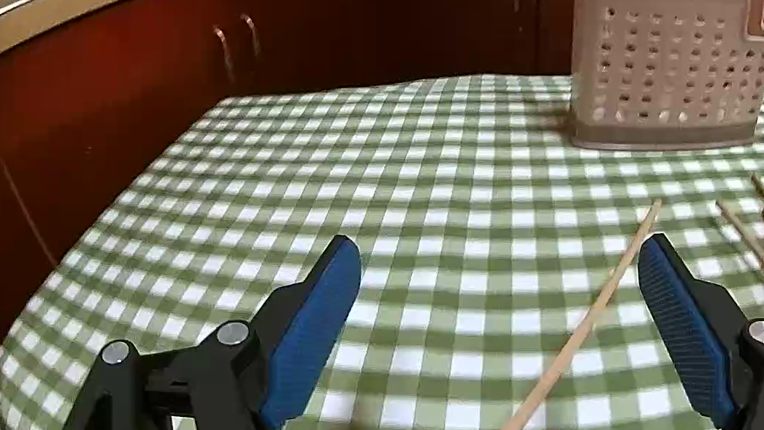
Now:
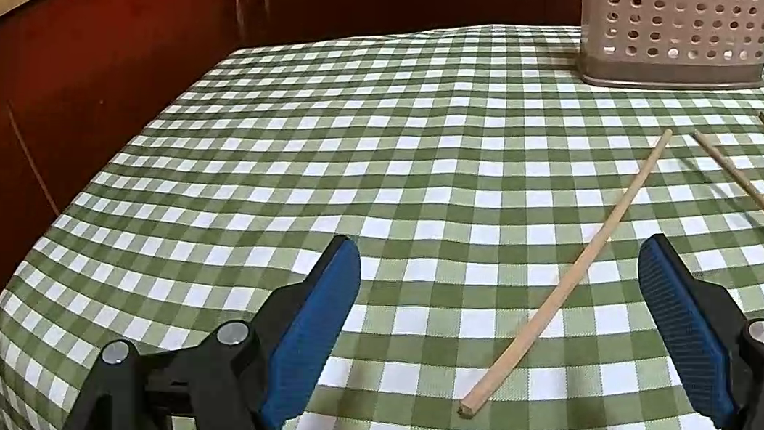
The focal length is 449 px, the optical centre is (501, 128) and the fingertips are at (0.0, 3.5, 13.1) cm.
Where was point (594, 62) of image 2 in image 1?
[584, 126]
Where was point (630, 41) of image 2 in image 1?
[621, 105]
